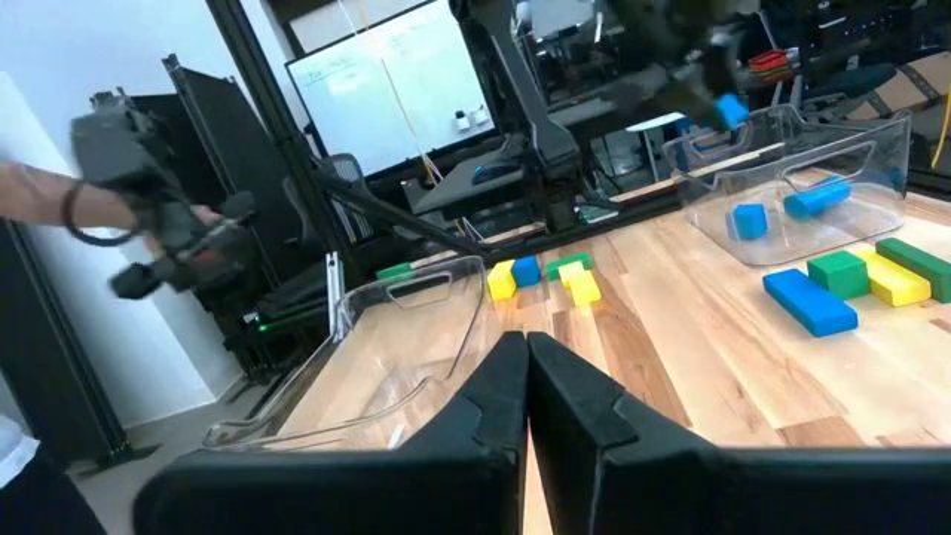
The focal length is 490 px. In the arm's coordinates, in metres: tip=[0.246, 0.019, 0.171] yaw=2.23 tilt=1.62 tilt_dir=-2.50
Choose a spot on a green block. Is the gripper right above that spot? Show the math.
Green block: at (837, 269)
Going straight down, the gripper lands: below the image
Offset right in the image ≈ 0.234 m
Offset up in the image ≈ 0.269 m
Image right, in the arm's axes = (cos(yaw), sin(yaw)) = (cos(2.23), sin(2.23)) = (-0.612, 0.790)
Image up, in the arm's axes = (-sin(yaw), cos(yaw)) = (-0.790, -0.612)
Move = offset right × image right + offset up × image up = 0.234 × (-0.612, 0.790) + 0.269 × (-0.790, -0.612) = (-0.356, 0.020) m
Target = tip + move = (0.246, 0.019) + (-0.356, 0.020) = (-0.110, 0.039) m
Distance to move = √((-0.356)² + 0.020²) = 0.357 m
Lined up (within 0.02 m)? 0.357 ≥ 0.02, so no
